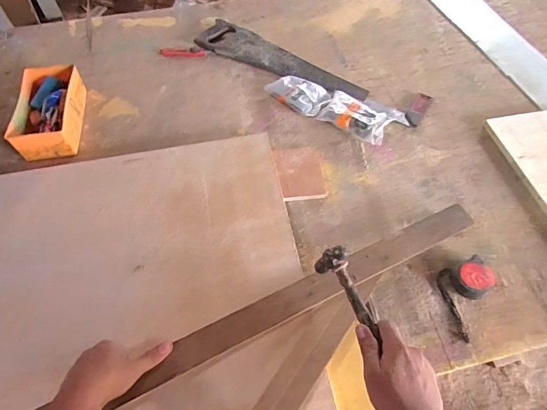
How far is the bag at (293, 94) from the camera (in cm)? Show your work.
Edges: (267, 84), (317, 115)
Physical span: about 15.0 cm
Span in the image = sqrt((317 - 267)^2 + (115 - 84)^2) = 59 px
Focal length: about 380 px
Distance from the camera = focal length * physical span / span in the image = 380 * 15.0 / 59 = 96.6 cm
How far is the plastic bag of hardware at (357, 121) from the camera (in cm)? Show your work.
Edges: (331, 98), (409, 126)
Physical span: about 20.1 cm
Span in the image = sqrt((409 - 331)^2 + (126 - 98)^2) = 83 px
Distance from the camera = focal length * physical span / span in the image = 380 * 20.1 / 83 = 92.0 cm
